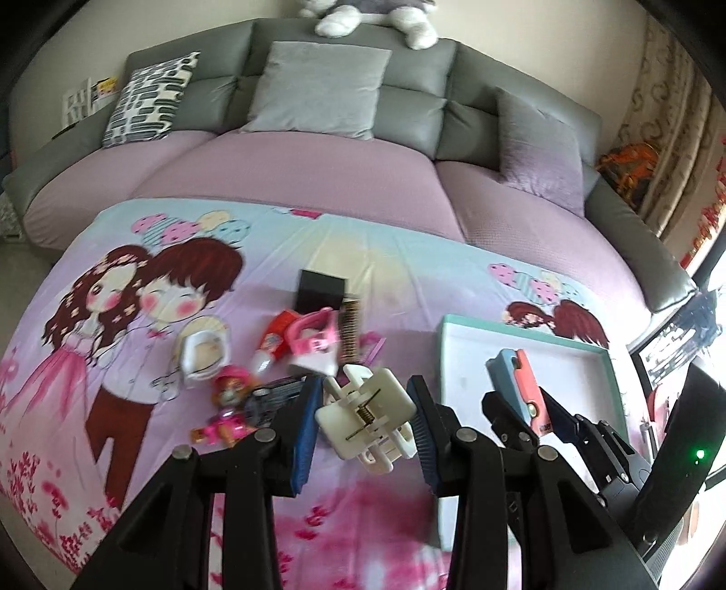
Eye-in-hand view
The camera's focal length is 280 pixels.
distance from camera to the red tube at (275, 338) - 10.1 inches
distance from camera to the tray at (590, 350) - 12.1 inches
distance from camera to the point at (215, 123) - 30.5 inches
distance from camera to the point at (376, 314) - 12.5 inches
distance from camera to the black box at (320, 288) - 11.0 inches
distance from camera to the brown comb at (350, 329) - 10.7 inches
